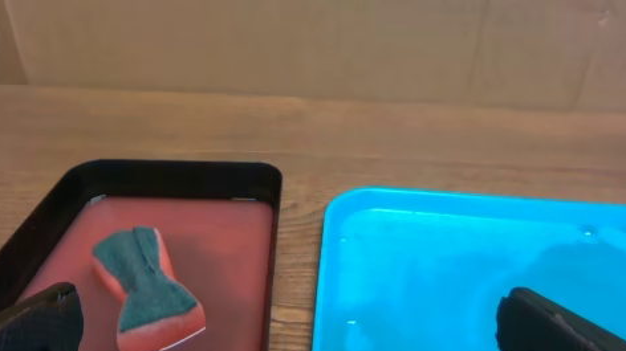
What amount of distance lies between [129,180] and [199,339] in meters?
0.175

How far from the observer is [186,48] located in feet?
1.989

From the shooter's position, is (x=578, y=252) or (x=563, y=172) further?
(x=563, y=172)

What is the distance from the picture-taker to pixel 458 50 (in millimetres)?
580

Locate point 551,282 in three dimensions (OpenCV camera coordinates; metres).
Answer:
(0.175, 0.079, 0.328)

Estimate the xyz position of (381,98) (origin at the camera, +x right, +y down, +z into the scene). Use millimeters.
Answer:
(98, -111, 622)

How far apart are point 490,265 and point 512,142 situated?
0.767ft

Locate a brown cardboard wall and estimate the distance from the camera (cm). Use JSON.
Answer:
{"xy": [304, 8], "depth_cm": 56.6}

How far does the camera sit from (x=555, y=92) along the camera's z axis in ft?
1.973

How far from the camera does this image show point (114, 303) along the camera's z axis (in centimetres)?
29.4

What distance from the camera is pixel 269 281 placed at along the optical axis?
30.7cm

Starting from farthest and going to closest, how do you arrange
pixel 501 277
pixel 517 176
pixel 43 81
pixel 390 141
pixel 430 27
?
1. pixel 43 81
2. pixel 430 27
3. pixel 390 141
4. pixel 517 176
5. pixel 501 277

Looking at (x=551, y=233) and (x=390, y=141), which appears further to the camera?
(x=390, y=141)

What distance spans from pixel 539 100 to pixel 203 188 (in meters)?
0.484

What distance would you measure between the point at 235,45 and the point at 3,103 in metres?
0.338

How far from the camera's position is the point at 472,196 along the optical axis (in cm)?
39.3

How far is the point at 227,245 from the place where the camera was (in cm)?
34.7

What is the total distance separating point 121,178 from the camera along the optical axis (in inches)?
14.99
